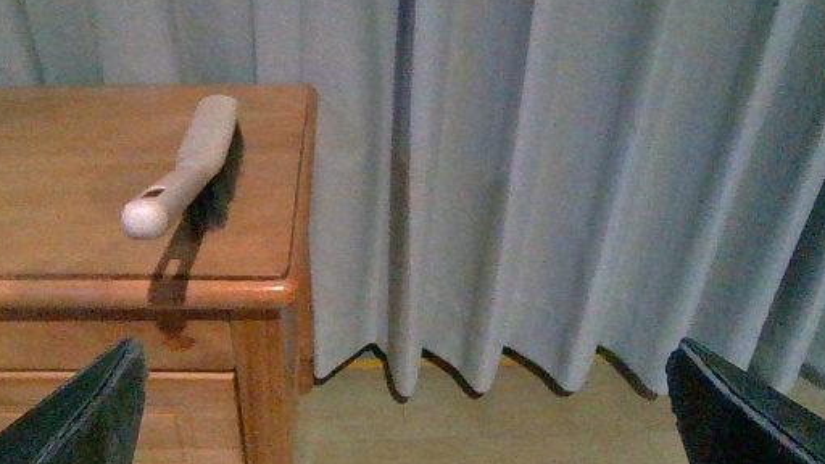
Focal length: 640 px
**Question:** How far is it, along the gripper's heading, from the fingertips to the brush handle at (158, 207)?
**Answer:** 23.5cm.

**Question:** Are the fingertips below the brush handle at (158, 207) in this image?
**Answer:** Yes.

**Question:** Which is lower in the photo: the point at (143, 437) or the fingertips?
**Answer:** The point at (143, 437).

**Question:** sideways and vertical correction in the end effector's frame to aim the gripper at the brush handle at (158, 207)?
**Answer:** Left 11.4cm, down 10.3cm.

